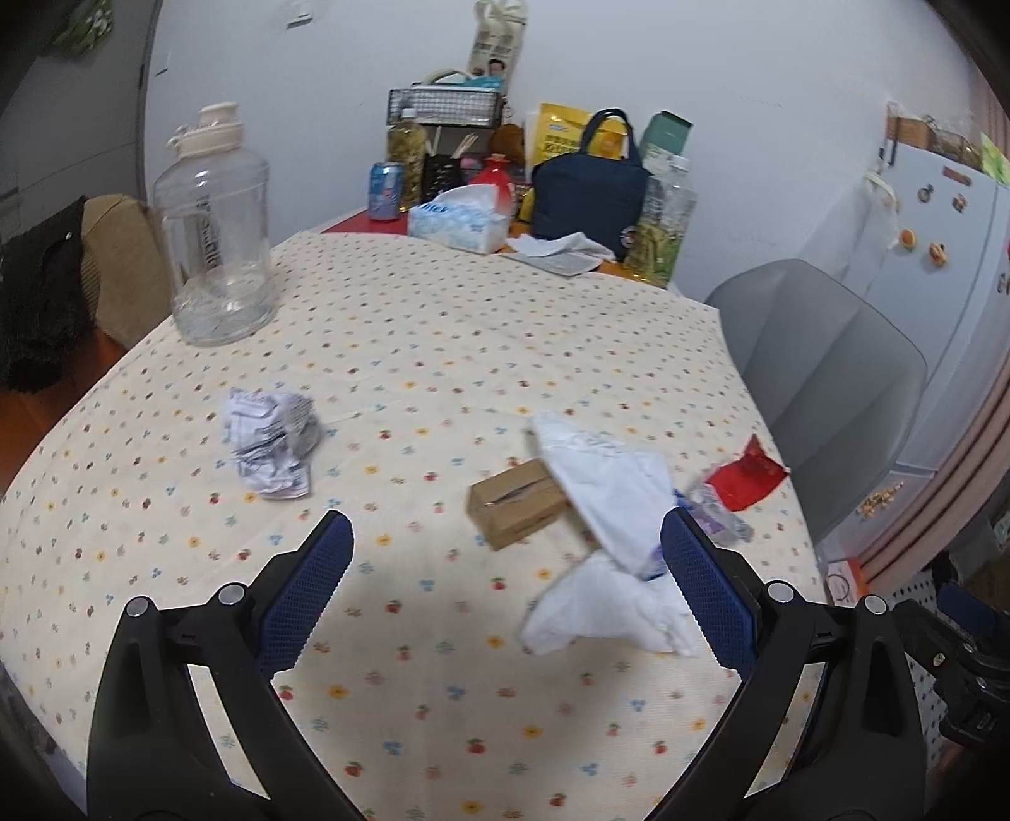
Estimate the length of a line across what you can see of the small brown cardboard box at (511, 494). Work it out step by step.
Actual size ~ 3.8 cm
Opposite edges: (499, 474), (533, 533)
Apparent size = sqrt((533 - 499)**2 + (533 - 474)**2) = 68 px
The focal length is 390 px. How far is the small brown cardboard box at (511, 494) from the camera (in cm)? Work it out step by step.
Distance from the camera = focal length * actual size / apparent size = 390 * 3.8 / 68 = 21.8 cm
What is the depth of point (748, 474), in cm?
26.7
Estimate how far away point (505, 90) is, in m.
0.710
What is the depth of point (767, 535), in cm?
23.4
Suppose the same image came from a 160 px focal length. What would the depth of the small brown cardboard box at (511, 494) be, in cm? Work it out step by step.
Distance from the camera = focal length * actual size / apparent size = 160 * 3.8 / 68 = 8.9 cm
